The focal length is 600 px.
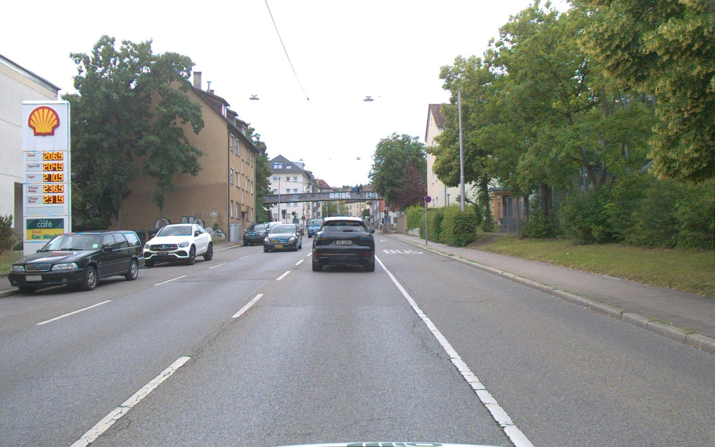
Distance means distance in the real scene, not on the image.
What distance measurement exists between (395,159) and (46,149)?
5438cm

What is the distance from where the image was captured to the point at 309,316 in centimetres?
991

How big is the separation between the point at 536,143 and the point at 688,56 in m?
16.4

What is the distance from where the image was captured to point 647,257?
53.7ft

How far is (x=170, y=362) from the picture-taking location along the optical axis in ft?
22.0

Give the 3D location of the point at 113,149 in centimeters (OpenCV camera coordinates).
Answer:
(-2078, -557, 5000)

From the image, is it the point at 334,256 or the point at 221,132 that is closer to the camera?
the point at 334,256

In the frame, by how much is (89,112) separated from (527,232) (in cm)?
3382

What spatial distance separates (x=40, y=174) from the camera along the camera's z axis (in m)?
23.6

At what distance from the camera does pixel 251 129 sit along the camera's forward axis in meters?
73.1

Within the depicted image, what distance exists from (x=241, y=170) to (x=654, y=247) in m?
45.1

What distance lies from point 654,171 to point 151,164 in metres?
40.1

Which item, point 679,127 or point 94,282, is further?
point 94,282

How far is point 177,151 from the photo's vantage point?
4689 centimetres

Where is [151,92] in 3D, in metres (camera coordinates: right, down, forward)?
(-16.59, -9.48, 47.05)

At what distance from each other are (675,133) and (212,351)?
1019 centimetres

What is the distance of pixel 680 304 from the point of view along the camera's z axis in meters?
9.89

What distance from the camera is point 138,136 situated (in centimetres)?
4825

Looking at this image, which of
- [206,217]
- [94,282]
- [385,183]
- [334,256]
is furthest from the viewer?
[385,183]

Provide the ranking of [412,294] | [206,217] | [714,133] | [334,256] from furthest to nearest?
[206,217] → [334,256] → [412,294] → [714,133]

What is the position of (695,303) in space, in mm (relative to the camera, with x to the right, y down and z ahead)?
(5479, 1311, 9909)

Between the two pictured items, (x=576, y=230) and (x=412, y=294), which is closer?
(x=412, y=294)

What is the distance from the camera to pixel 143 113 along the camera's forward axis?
48216 mm
